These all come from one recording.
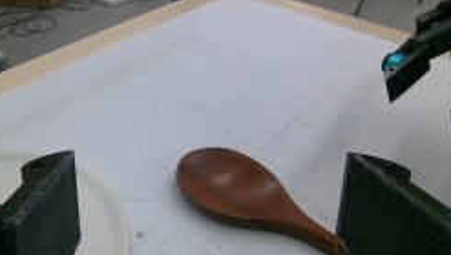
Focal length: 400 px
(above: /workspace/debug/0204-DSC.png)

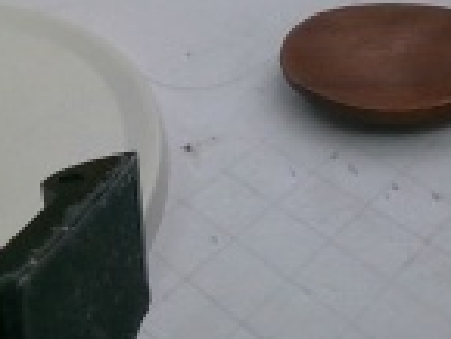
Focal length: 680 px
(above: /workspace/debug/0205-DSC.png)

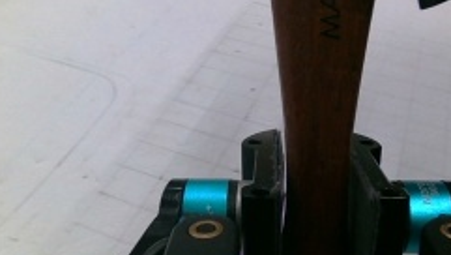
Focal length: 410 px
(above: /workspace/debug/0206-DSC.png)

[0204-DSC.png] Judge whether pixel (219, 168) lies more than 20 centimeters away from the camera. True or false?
True
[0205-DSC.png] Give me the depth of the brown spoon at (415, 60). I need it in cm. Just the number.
25.5
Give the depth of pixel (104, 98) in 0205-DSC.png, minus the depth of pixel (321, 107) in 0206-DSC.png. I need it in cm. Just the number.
17.7
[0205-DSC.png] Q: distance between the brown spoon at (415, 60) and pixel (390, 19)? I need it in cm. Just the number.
2.9
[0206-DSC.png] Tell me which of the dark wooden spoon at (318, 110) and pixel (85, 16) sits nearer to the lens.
dark wooden spoon at (318, 110)
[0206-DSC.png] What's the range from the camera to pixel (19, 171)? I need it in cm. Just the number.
22.7
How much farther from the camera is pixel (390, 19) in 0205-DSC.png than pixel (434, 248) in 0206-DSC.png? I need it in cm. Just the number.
21.3
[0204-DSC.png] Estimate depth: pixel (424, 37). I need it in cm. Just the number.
32.0
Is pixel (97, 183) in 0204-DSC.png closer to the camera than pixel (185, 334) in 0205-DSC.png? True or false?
False
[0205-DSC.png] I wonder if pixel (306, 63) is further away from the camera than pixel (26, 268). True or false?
True
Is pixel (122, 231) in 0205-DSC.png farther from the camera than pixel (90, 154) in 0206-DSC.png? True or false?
False
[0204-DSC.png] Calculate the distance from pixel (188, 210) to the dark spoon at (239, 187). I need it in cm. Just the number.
4.5
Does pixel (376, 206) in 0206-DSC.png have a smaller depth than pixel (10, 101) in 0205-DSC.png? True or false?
True
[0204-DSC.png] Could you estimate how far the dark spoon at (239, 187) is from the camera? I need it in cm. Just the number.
32.0
